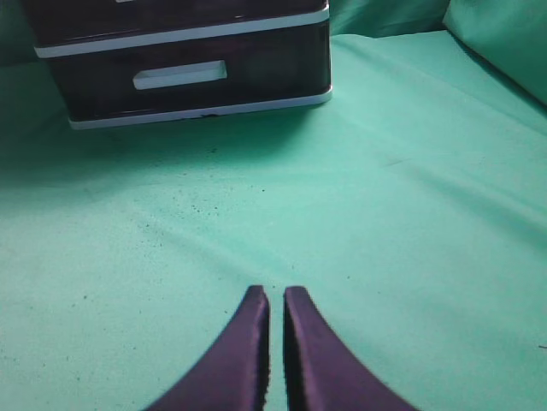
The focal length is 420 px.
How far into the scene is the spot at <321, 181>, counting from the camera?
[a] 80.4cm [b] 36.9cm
b
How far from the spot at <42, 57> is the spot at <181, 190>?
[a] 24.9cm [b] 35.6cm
a
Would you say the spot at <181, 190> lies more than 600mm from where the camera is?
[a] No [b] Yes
a
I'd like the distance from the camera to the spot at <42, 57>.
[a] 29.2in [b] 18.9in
b
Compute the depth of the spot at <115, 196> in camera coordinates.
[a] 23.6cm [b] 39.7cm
b
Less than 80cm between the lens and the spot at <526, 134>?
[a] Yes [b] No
a
